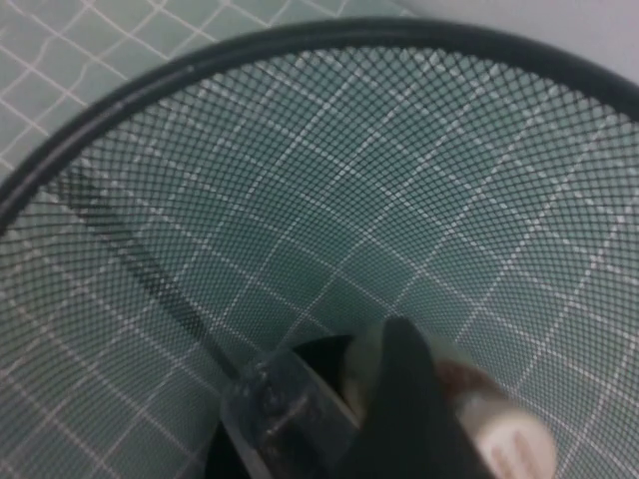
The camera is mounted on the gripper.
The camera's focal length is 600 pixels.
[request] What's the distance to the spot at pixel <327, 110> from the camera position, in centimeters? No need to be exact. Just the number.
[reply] 52
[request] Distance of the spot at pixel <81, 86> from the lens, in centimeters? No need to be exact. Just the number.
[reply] 51
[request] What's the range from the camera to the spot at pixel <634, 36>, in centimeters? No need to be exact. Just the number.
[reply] 43
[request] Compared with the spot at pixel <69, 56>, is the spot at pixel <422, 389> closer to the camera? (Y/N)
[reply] Y
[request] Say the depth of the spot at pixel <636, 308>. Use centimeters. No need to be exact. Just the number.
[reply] 46
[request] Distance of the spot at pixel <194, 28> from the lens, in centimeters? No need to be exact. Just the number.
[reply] 52
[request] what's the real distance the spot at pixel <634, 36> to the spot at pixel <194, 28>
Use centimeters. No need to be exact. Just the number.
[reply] 34
